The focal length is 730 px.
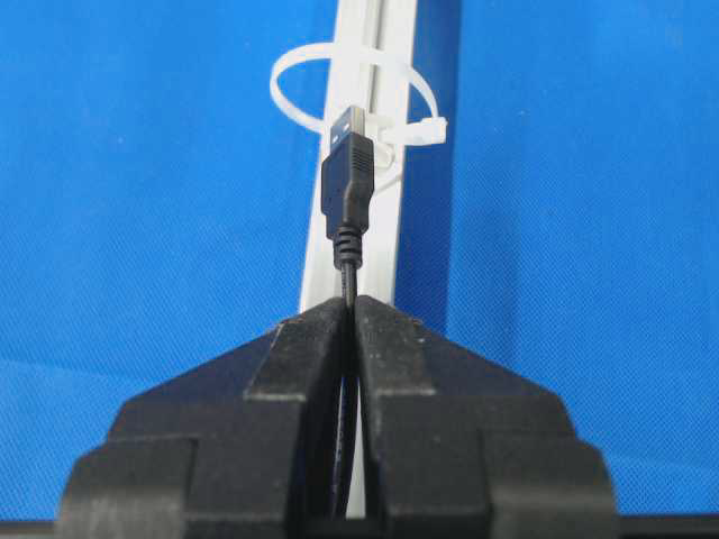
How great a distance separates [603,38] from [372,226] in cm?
15.4

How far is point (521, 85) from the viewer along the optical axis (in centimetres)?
30.3

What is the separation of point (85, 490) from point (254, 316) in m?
0.18

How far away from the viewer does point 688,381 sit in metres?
0.26

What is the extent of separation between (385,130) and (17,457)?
0.519 feet

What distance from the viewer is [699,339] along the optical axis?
26.6cm

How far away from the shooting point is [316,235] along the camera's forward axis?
0.803 feet

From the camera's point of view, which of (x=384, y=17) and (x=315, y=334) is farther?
(x=384, y=17)

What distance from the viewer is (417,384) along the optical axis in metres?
0.09

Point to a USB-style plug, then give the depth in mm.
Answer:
[347,185], 152 mm

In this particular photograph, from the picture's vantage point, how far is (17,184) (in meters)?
0.26

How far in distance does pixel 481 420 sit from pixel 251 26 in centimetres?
25.7

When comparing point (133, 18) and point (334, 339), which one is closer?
point (334, 339)

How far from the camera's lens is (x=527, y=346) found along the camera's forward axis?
259mm

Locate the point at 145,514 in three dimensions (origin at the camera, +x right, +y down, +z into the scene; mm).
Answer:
(-20, 23, 70)

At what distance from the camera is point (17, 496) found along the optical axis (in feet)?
0.73

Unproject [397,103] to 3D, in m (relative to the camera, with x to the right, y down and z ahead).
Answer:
(0.015, -0.063, 0.262)

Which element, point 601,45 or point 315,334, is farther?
point 601,45
